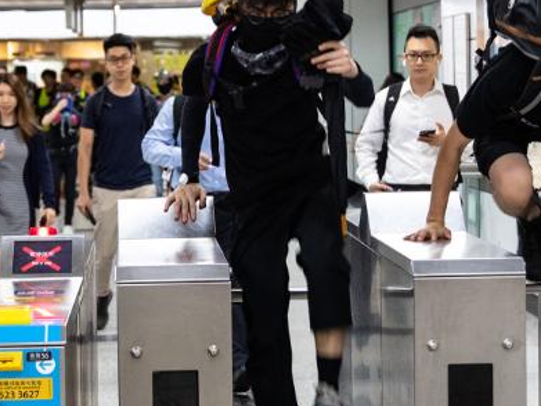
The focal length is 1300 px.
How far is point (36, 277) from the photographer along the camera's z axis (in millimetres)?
4427

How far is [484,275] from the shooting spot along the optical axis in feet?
12.3

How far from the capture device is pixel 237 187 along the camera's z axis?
13.4 ft

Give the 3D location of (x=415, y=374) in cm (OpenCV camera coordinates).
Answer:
(41, 49, 377)

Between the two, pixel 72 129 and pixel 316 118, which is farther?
pixel 72 129

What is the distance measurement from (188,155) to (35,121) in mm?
4407

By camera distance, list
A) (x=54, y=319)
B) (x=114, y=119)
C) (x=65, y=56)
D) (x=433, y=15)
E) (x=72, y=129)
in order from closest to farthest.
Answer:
(x=54, y=319)
(x=114, y=119)
(x=72, y=129)
(x=433, y=15)
(x=65, y=56)

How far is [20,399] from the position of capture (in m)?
3.59

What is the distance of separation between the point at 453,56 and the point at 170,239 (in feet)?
25.9

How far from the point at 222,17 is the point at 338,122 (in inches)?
19.5

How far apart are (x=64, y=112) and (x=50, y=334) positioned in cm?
995

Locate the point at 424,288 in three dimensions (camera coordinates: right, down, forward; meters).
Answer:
(0.43, 0.24, 3.72)

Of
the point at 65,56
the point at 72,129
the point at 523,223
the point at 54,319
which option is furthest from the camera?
the point at 65,56

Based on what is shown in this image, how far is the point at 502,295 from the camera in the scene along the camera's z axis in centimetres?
374

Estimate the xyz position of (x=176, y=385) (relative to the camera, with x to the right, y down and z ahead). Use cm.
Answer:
(-27, 53, 378)

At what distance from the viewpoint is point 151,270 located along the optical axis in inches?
147

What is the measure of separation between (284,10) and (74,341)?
120cm

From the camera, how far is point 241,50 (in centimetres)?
399

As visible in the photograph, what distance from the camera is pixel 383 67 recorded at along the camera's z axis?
66.1 feet

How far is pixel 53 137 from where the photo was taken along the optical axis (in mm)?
13542

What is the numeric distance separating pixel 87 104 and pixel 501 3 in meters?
4.47

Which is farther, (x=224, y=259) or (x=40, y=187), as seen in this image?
(x=40, y=187)

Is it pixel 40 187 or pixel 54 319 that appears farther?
pixel 40 187
